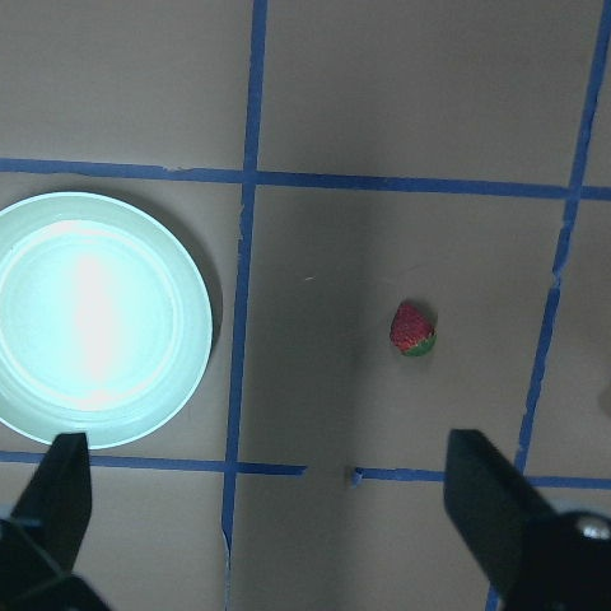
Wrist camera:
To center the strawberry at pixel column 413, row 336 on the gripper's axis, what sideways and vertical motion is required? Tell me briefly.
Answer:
It's 12.1cm right and 4.3cm down.
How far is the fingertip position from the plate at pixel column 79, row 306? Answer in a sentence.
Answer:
The plate at pixel column 79, row 306 lies roughly 32.3cm from the fingertips.
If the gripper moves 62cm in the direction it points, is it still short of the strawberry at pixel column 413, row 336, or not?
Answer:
no
